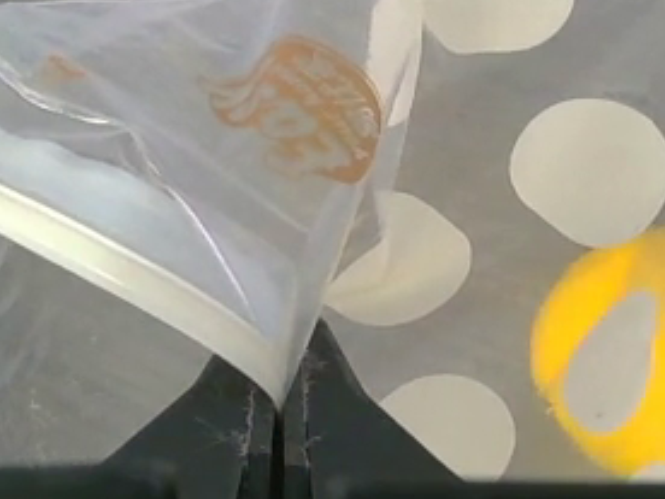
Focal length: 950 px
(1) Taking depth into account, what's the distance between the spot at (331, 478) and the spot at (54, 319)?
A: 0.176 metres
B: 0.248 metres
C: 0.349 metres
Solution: C
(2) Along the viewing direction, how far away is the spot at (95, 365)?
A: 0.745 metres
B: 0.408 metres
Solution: B
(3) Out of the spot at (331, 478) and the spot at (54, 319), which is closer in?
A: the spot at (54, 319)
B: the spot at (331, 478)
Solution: B
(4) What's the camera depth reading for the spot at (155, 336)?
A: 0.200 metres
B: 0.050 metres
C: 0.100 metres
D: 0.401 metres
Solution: D
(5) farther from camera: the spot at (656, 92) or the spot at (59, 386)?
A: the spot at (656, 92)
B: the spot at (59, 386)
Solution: B
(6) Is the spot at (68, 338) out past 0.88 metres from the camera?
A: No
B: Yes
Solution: A
